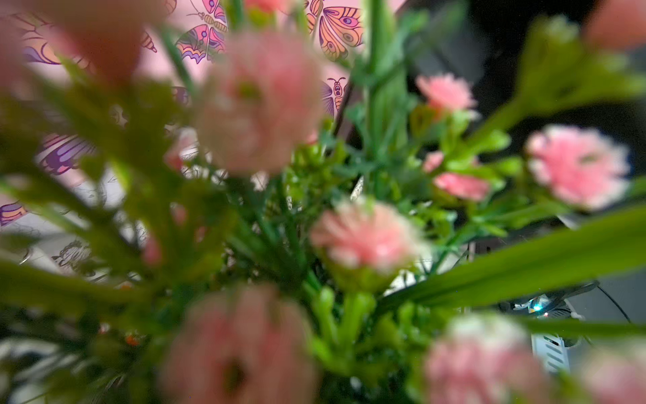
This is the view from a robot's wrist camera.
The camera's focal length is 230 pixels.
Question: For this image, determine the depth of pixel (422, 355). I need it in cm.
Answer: 5.9 cm

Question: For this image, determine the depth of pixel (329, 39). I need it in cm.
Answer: 55.5 cm

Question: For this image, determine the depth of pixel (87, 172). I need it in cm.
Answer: 4.4 cm

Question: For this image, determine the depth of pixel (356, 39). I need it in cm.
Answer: 52.5 cm

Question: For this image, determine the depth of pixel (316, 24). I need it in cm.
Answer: 55.3 cm

